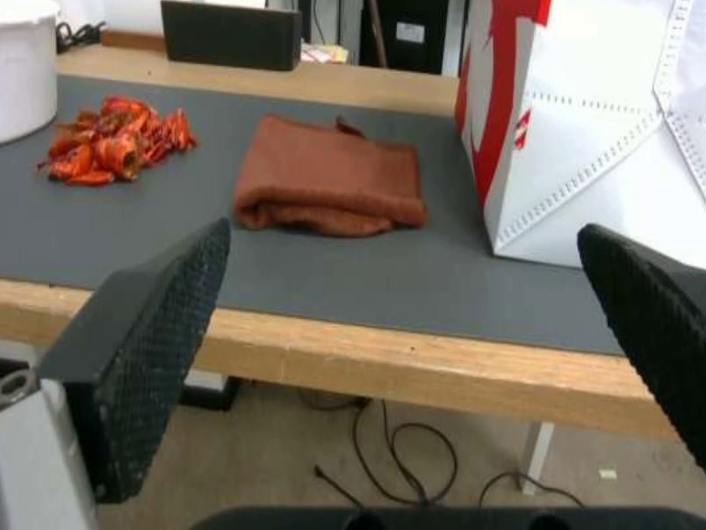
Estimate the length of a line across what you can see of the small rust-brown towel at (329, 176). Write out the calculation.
Actual size: about 16.3 cm
Edges: (240, 170), (419, 184)
Size in pixels = sqrt((419 - 240)^2 + (184 - 170)^2) = 180 px
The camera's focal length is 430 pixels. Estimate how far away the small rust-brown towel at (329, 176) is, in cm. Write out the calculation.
Distance = focal length * actual size / size in pixels = 430 * 16.3 / 180 = 38.9 cm
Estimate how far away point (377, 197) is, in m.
0.366
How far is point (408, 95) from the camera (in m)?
0.705
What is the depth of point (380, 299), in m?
0.299
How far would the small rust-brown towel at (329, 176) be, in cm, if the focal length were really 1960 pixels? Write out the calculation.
Distance = focal length * actual size / size in pixels = 1960 * 16.3 / 180 = 177.5 cm
